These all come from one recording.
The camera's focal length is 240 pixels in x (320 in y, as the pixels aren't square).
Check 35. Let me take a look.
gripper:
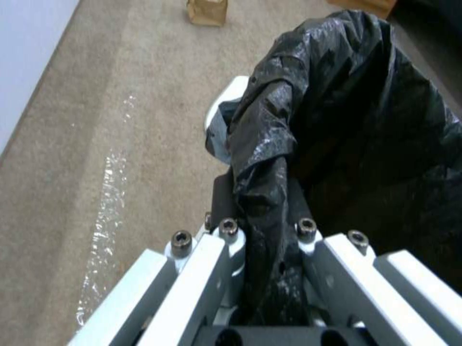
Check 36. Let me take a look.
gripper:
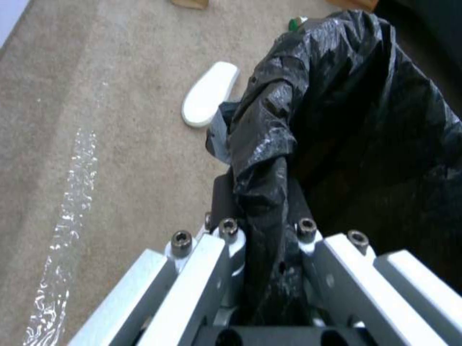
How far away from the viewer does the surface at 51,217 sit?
About 423 millimeters from the camera.

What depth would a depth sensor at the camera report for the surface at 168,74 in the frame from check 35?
The camera is 709 millimeters from the surface at 168,74 in the frame from check 35.

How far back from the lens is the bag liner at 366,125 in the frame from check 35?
The depth is 180 millimeters.

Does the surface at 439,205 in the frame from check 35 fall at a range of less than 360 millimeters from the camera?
yes

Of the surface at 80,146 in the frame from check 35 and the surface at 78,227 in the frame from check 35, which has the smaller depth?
the surface at 78,227 in the frame from check 35

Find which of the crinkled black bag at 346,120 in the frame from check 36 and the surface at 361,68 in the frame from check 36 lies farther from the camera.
the crinkled black bag at 346,120 in the frame from check 36

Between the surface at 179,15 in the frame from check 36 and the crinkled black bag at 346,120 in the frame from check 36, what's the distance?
About 796 millimeters apart.

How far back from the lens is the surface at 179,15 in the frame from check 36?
Depth: 822 millimeters.

